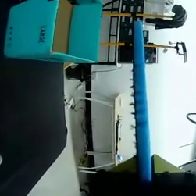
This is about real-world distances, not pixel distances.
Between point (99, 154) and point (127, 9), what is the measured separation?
3.030 meters

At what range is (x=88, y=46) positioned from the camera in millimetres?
705

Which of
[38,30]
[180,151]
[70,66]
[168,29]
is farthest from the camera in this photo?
[180,151]

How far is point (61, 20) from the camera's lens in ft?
2.063

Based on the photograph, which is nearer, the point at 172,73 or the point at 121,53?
the point at 121,53

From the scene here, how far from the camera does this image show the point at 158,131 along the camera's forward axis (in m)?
3.153

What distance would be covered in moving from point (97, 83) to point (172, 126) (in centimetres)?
178.3

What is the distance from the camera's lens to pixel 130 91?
3188 mm

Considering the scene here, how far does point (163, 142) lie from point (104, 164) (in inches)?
57.26

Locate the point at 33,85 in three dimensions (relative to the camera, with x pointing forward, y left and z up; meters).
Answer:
(0.519, 0.219, 0.040)

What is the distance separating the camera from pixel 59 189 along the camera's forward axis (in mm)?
2117

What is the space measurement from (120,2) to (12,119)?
9.020 feet

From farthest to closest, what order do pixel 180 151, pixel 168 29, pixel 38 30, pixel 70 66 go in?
pixel 180 151 → pixel 168 29 → pixel 70 66 → pixel 38 30

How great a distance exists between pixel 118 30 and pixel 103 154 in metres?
2.605

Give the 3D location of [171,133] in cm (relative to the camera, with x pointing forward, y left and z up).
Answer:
(309.8, -148.6, -74.1)

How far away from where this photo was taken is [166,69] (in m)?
2.955

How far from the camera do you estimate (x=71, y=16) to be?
0.705 m

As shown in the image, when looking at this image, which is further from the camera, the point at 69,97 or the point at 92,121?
the point at 92,121

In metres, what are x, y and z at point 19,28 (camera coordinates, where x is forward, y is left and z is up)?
(0.344, 0.202, 0.161)

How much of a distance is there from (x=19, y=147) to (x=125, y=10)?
277.9cm

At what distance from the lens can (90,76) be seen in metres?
3.376

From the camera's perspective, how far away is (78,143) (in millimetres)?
3053

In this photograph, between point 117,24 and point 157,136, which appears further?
point 157,136
